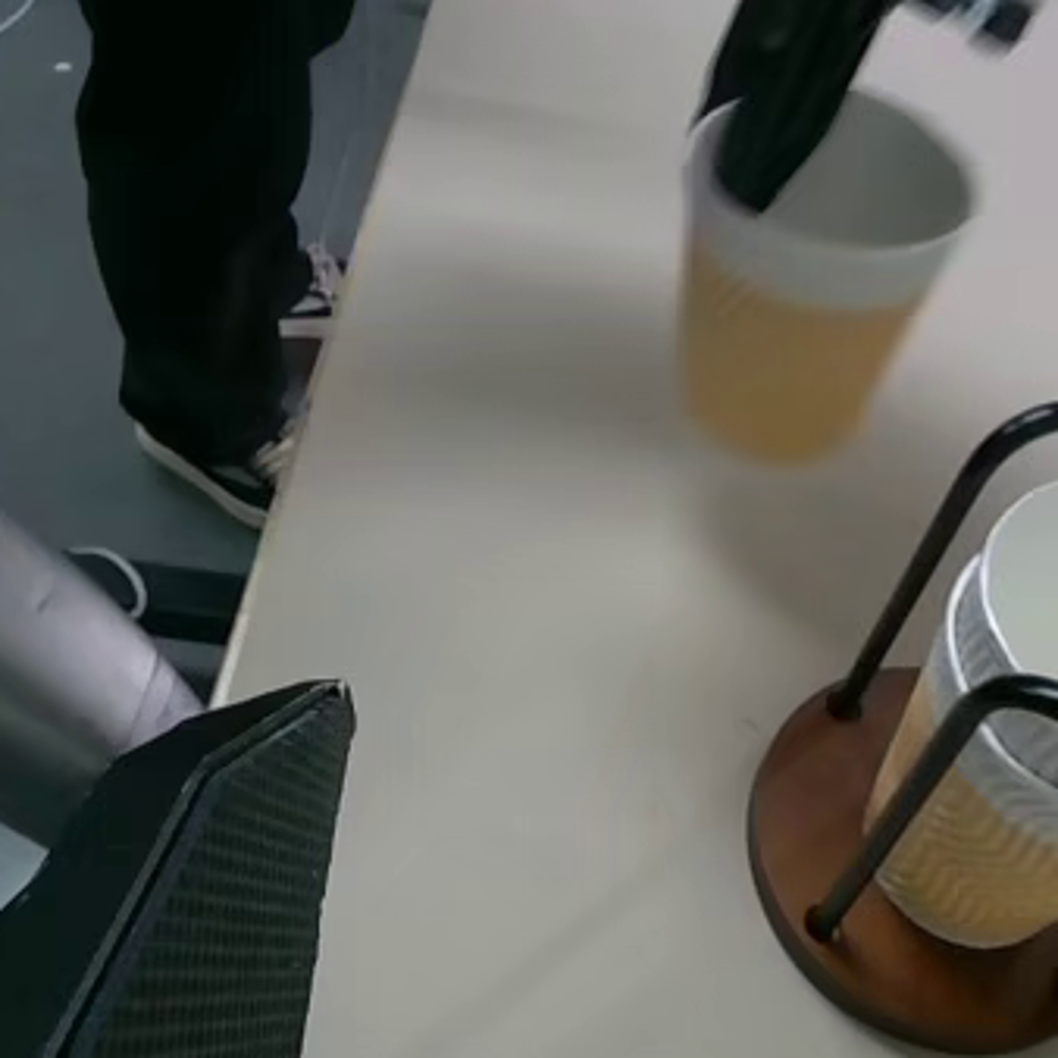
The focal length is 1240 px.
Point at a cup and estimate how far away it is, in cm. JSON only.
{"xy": [799, 298], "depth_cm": 30.7}
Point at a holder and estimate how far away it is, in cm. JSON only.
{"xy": [946, 996], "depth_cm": 28.1}
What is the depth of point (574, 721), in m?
0.336
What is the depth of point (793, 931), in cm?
28.4
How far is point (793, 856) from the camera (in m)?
0.297
